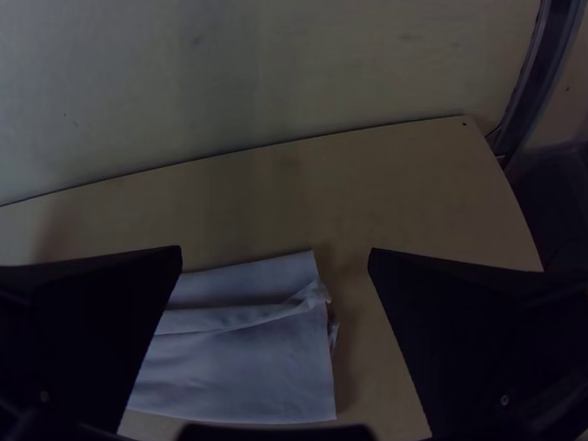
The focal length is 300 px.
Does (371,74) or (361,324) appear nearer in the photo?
(361,324)

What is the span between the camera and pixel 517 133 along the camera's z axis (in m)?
0.47

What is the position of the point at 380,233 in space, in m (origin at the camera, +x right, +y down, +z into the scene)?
(0.104, 0.017, 0.350)

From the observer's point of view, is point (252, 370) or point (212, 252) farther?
point (212, 252)

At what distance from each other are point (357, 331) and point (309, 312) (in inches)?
2.26

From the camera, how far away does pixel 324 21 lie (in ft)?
0.93

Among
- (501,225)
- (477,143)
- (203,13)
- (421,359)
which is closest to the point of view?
(421,359)

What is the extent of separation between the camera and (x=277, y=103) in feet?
1.26

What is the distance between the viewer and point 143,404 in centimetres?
28.2

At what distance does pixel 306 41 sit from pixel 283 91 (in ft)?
0.26

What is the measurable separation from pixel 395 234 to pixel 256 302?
0.590 feet

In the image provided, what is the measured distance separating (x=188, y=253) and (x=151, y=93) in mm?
220

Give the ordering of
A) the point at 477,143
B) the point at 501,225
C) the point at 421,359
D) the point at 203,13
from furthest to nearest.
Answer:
the point at 477,143 → the point at 501,225 → the point at 203,13 → the point at 421,359

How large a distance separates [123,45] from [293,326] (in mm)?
381

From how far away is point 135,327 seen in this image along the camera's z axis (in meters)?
0.07

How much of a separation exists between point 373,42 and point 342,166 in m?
0.17

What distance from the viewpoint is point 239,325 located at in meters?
0.31

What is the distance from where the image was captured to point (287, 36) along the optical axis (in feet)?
0.98

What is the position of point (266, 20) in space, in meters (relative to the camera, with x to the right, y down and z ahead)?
(-0.028, -0.220, 0.276)

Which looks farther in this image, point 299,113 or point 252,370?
point 299,113

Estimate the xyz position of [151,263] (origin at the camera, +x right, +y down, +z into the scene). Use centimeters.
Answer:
(-4.3, 1.4, 8.4)

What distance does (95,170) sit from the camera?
0.46 m

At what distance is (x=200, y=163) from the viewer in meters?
0.44
